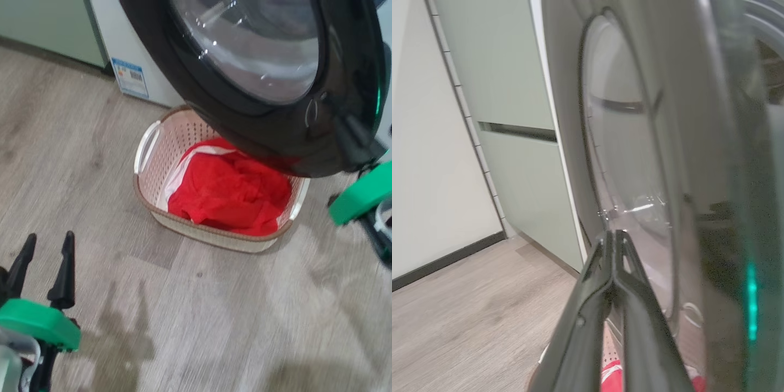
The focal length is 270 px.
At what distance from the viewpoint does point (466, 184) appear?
111.5cm

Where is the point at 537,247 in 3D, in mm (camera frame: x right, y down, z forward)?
(-213, 222, 1150)

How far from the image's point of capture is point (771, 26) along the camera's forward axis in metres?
0.237

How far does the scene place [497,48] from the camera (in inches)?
27.01

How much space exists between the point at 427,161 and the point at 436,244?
329mm

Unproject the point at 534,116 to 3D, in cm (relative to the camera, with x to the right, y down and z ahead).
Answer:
(-12.4, -18.7, 66.1)

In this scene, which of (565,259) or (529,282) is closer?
(565,259)

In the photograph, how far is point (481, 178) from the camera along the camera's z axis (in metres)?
1.141

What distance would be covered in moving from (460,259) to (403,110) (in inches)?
23.48

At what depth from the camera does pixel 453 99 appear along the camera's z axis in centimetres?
101.6

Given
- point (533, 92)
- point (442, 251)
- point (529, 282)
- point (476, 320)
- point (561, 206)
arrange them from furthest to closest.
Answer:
point (442, 251)
point (529, 282)
point (476, 320)
point (561, 206)
point (533, 92)

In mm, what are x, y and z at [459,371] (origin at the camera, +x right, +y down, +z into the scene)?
(-324, 442, 656)

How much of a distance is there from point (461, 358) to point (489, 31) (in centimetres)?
83.2

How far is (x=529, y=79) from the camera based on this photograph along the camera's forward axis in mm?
614

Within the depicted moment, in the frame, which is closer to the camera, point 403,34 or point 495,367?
point 495,367

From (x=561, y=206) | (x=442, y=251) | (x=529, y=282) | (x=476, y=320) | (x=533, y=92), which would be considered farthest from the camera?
(x=442, y=251)

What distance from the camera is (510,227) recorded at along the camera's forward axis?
1.253 metres

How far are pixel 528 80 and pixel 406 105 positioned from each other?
0.561 meters

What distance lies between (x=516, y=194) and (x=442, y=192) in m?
0.322

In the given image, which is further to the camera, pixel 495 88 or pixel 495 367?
pixel 495 88

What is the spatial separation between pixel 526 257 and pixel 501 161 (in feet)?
1.289

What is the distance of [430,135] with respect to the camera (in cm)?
100.2

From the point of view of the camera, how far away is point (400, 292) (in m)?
1.007
